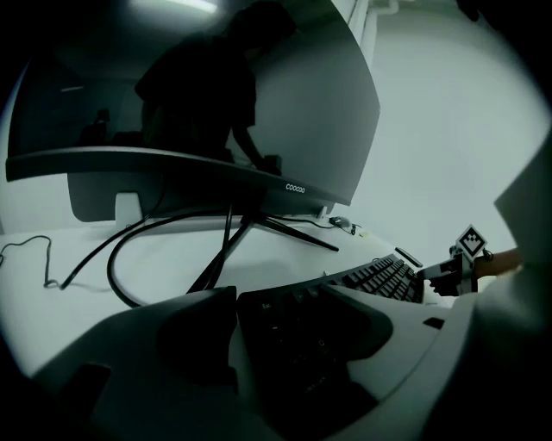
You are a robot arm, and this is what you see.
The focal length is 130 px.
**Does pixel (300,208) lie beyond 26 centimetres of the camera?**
yes

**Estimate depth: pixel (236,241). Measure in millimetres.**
approximately 192 millimetres

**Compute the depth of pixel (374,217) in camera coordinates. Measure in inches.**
approximately 26.8 inches

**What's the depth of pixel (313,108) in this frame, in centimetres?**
approximately 14.0 centimetres

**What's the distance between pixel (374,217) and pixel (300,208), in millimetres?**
approximately 556 millimetres

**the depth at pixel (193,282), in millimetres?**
approximately 119 millimetres

